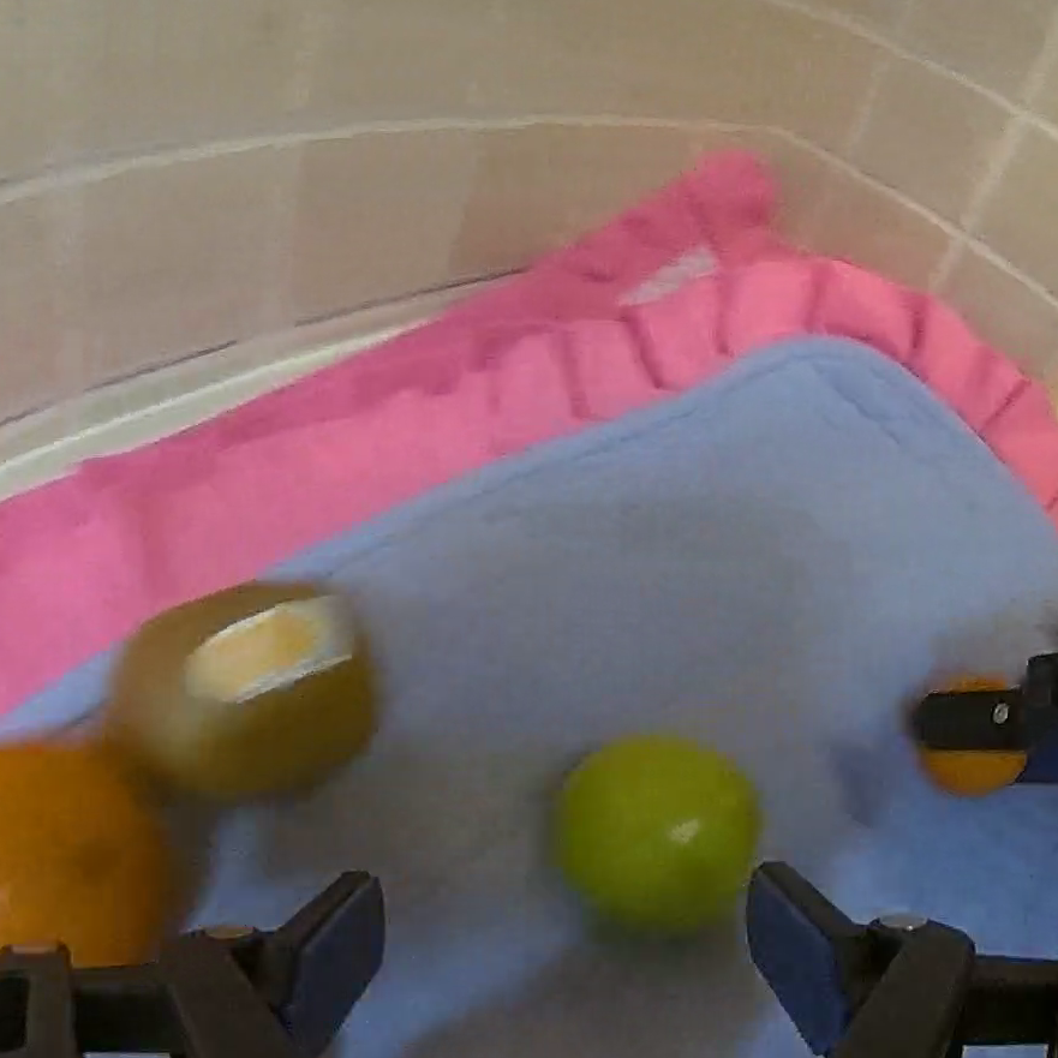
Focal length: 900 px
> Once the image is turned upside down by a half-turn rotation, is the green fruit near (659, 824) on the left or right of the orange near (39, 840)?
Left.
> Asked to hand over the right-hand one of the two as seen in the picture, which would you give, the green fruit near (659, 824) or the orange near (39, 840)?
The green fruit.
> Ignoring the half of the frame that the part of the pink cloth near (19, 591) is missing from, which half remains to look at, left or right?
Left.
